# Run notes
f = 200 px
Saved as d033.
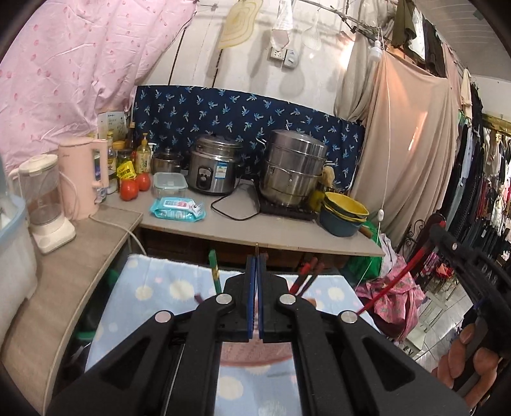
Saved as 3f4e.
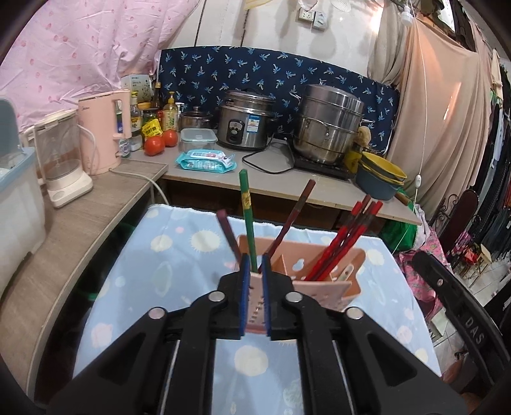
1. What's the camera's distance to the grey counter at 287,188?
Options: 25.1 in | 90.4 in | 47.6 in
25.1 in
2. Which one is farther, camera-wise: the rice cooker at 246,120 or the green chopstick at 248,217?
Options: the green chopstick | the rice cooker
the rice cooker
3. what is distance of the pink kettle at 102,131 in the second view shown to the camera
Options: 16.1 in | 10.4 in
16.1 in
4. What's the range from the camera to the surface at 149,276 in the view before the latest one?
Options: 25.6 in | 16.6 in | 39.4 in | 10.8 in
16.6 in
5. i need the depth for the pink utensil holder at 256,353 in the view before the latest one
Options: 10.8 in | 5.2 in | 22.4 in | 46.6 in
10.8 in
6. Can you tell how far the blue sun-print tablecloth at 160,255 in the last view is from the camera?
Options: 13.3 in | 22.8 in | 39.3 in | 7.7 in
13.3 in
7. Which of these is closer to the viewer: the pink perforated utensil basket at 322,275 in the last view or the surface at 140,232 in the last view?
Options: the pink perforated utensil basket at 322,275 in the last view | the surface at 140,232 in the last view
the pink perforated utensil basket at 322,275 in the last view
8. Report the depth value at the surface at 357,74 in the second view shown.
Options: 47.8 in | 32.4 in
32.4 in
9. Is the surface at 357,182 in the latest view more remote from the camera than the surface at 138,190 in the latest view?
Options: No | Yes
Yes
